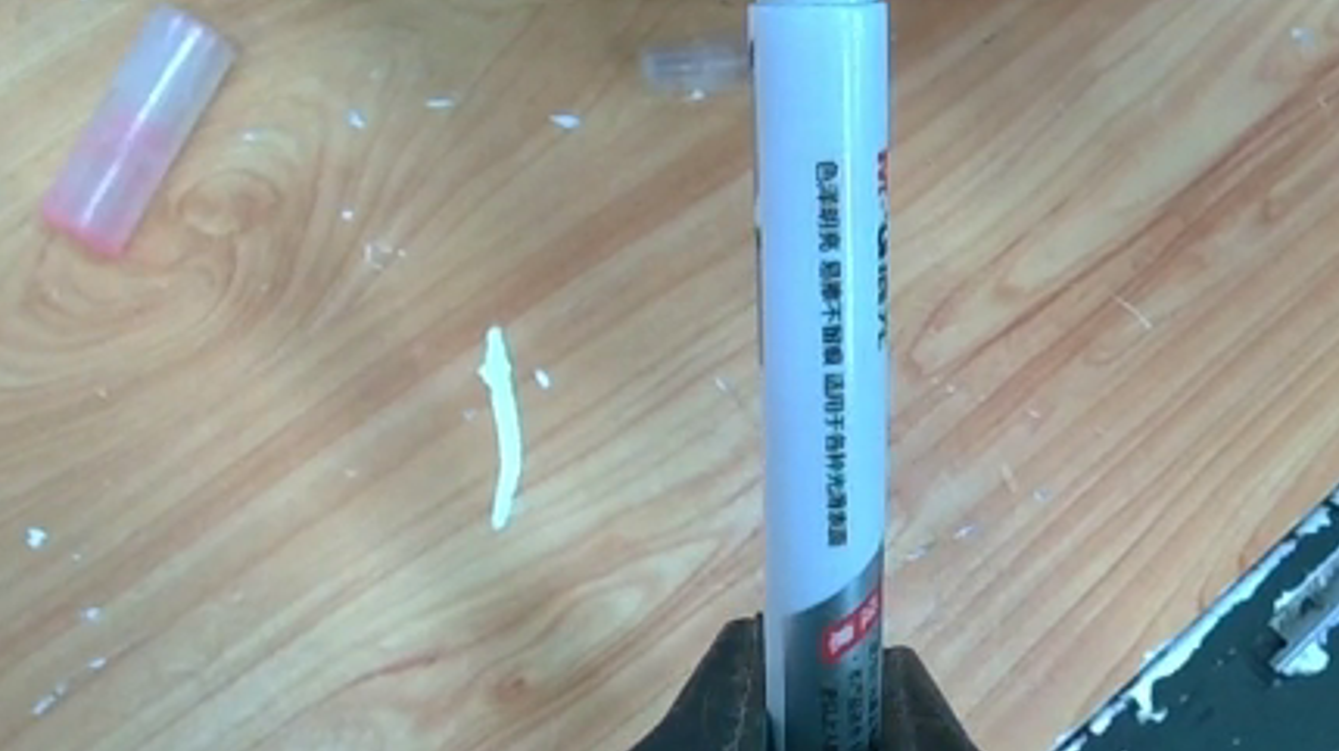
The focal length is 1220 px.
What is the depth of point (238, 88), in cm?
19.9
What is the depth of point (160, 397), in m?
0.19
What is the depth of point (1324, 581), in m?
0.25
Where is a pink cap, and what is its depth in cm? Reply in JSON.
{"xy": [163, 88], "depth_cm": 18.7}
